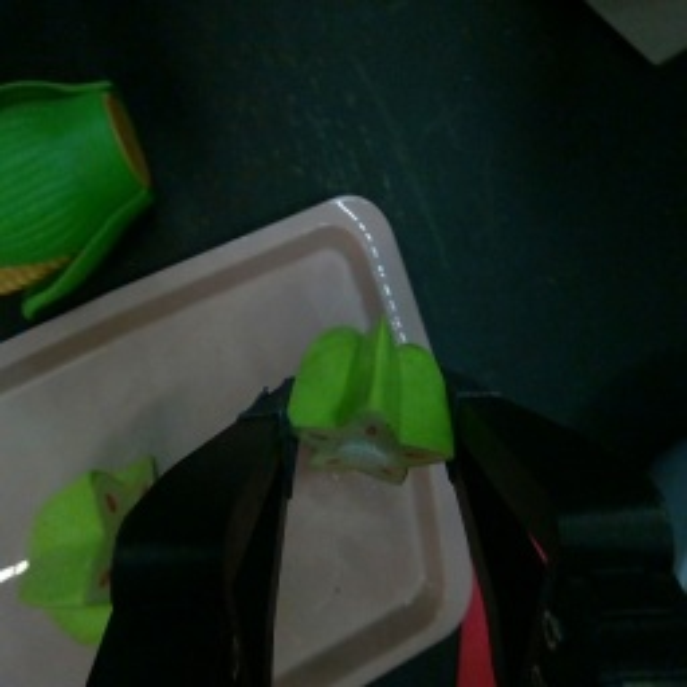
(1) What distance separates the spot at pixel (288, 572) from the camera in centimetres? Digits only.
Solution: 19.9
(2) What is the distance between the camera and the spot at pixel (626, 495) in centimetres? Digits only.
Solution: 7.3
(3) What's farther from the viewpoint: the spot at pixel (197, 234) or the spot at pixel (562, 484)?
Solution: spot at pixel (197, 234)
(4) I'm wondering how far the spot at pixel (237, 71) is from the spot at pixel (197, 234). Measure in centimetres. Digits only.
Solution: 6.0
